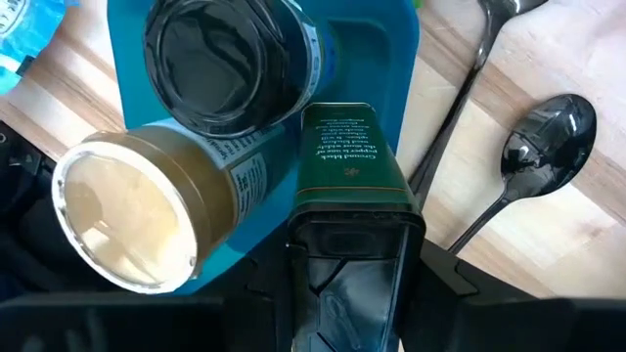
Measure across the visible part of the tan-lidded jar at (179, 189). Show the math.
Physical span ≈ 4.9 cm
Opposite edges: (114, 133), (228, 232)
Span in pixels = √((228 − 114)² + (232 − 133)²) = 151 px
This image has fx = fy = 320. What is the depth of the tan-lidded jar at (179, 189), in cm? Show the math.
Distance = focal length × physical span / span in pixels = 320 × 4.9 / 151 = 10.4 cm
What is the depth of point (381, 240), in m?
0.072
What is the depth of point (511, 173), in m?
0.170
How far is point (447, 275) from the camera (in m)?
0.066
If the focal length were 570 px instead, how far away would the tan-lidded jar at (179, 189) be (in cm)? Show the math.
Distance = focal length × physical span / span in pixels = 570 × 4.9 / 151 = 18.5 cm
